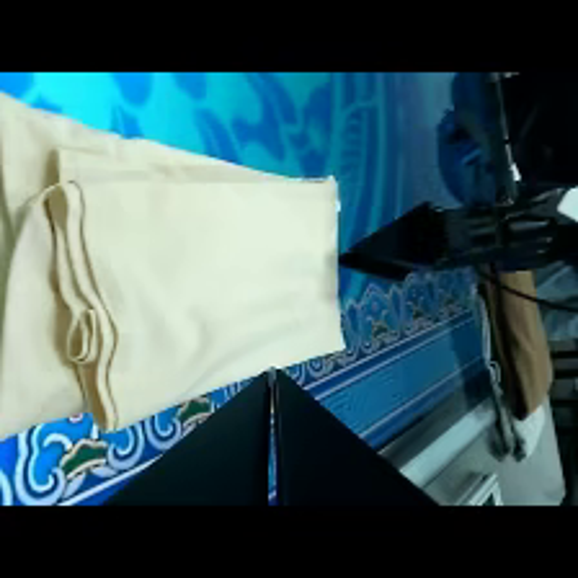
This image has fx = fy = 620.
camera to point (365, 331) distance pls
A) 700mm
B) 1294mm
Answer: A)
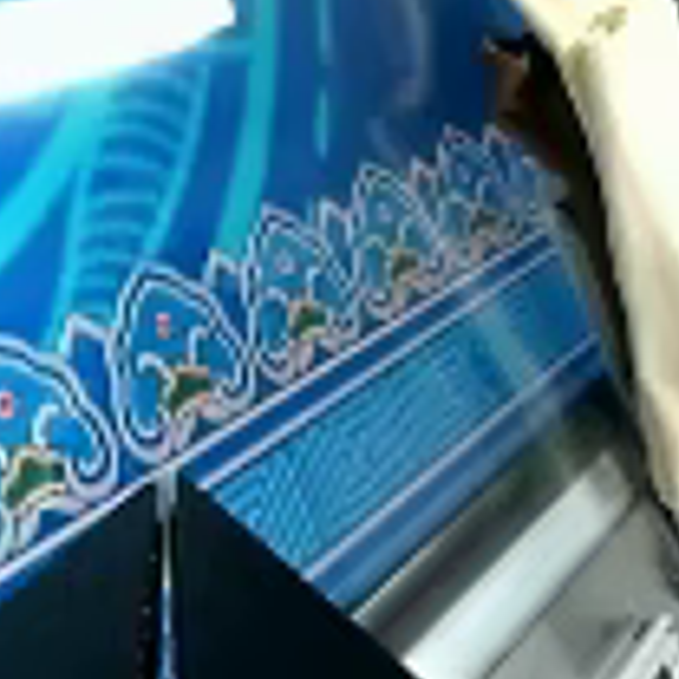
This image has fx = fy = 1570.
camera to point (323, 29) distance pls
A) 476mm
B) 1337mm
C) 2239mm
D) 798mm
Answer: D)
